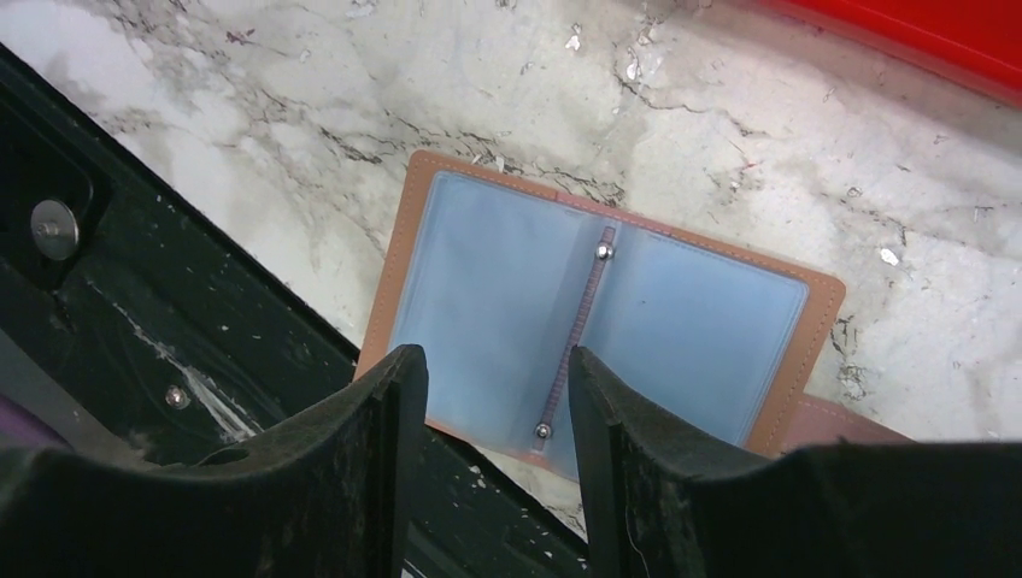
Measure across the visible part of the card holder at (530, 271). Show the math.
Real size ≈ 16.1 cm
Edges: (382, 277), (798, 407)
Apparent size = √((798 − 382)² + (407 − 277)²) = 436 px
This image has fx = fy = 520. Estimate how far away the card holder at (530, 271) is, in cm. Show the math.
Distance from the camera = focal length × real size / apparent size = 520 × 16.1 / 436 = 19.2 cm
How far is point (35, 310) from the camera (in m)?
0.27
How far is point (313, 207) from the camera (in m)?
0.22
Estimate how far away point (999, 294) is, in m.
0.16
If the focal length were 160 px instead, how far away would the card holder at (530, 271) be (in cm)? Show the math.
Distance from the camera = focal length × real size / apparent size = 160 × 16.1 / 436 = 5.9 cm
